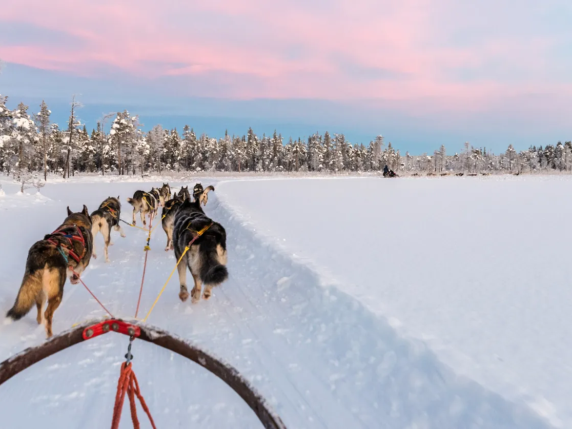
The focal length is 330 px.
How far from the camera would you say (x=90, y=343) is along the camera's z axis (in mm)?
3910

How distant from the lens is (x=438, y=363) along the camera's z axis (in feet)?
10.0

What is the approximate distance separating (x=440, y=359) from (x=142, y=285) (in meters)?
4.87

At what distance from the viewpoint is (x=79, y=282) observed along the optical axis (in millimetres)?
6054

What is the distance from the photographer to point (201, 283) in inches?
206

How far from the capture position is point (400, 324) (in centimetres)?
379

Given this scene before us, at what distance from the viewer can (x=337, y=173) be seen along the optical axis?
69975mm

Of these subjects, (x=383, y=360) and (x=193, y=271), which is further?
(x=193, y=271)

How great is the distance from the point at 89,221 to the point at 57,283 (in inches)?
137

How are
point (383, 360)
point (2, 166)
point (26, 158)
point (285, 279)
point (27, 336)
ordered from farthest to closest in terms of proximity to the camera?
point (2, 166), point (26, 158), point (285, 279), point (27, 336), point (383, 360)

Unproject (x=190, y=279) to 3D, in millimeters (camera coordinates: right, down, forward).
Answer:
(-1948, 1327, 6686)

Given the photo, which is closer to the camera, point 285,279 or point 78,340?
point 78,340

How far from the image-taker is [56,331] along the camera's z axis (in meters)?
4.32

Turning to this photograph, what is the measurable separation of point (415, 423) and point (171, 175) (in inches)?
2078

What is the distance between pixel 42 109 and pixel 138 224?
196 feet

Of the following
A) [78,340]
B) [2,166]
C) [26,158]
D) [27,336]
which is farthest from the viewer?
[2,166]

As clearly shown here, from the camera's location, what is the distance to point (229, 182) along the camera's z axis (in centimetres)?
3576

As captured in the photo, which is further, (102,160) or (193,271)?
(102,160)

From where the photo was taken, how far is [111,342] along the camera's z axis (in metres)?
3.99

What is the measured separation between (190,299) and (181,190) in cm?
876

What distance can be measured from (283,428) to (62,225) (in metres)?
6.08

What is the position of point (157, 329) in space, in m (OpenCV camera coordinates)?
(-0.67, 0.60, 1.70)

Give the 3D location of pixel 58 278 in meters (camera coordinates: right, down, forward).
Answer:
(-2.92, 0.82, 4.16)
